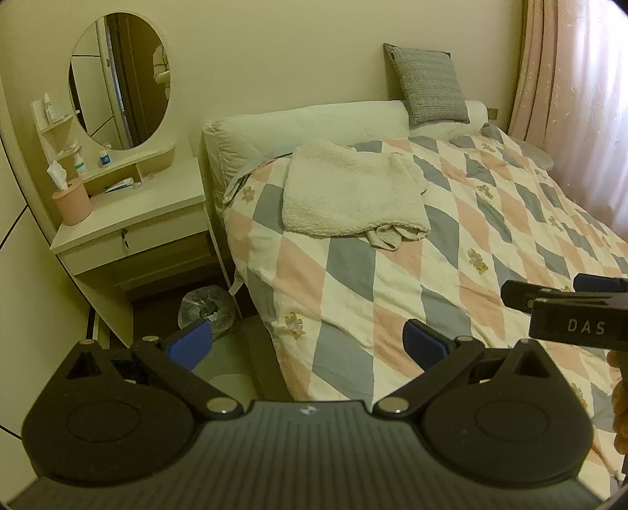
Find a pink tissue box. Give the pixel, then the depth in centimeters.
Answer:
[72,202], 76.5 centimeters

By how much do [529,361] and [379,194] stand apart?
0.75 metres

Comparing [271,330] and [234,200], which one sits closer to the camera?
[271,330]

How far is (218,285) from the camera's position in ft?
4.61

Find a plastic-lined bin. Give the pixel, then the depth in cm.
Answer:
(206, 304), 126.3 cm

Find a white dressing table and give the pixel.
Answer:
(130, 219)

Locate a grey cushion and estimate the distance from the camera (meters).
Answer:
(429, 86), 1.104 meters

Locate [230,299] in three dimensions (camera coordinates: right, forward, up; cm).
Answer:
(-35.8, 127.0, -21.9)

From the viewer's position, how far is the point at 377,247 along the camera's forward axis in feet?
2.36

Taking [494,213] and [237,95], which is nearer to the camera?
[494,213]

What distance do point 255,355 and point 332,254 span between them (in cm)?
69.4

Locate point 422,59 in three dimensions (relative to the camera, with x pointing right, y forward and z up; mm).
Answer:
(527, 1090, 897)

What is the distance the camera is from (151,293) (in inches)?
56.14

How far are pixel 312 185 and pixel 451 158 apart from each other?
0.64 metres

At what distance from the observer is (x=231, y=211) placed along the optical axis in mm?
919

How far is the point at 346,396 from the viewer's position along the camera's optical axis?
483 mm

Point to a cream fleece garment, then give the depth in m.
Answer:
(349,192), 0.789 m

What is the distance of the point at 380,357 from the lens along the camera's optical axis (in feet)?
1.84

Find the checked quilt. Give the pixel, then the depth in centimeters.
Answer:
(451, 251), 72.8 centimeters

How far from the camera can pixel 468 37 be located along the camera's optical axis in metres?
1.15

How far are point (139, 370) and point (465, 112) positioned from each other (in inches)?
62.20

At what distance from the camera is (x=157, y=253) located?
3.950 feet
